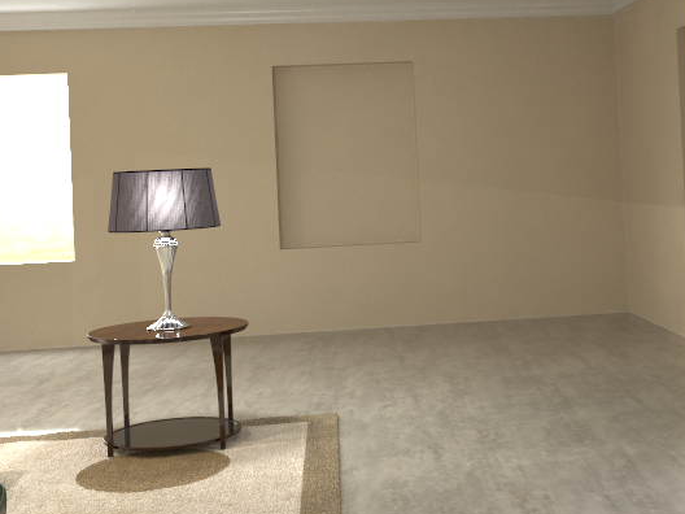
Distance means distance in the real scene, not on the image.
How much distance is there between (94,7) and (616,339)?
13.9ft

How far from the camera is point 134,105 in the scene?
8378 mm

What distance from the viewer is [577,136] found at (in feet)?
27.7

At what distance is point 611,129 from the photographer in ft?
27.6

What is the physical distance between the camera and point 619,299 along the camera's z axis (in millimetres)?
8518

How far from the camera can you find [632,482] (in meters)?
4.07

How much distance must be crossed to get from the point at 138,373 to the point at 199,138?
199cm

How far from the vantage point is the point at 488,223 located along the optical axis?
8.47 m

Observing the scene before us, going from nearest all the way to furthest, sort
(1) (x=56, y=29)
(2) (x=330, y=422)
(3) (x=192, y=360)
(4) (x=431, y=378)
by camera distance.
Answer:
1. (2) (x=330, y=422)
2. (4) (x=431, y=378)
3. (3) (x=192, y=360)
4. (1) (x=56, y=29)

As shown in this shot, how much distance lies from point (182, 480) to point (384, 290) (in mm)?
4111

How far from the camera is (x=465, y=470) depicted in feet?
14.4

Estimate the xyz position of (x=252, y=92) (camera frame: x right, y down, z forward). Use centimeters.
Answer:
(-65, -119, 838)

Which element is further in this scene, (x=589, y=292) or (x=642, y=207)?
(x=589, y=292)

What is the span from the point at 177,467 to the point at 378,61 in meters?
4.39

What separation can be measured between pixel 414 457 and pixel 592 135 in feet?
14.5

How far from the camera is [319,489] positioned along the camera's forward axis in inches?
167

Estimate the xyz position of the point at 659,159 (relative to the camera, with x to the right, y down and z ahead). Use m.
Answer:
(2.11, -0.64, 7.45)

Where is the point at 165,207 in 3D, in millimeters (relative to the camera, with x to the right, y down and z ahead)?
(-729, -212, 4879)

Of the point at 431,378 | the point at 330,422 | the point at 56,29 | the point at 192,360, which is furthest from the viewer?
the point at 56,29

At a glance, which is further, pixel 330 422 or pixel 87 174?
pixel 87 174

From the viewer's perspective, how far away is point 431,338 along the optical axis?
783 cm

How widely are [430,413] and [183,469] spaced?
4.22 feet
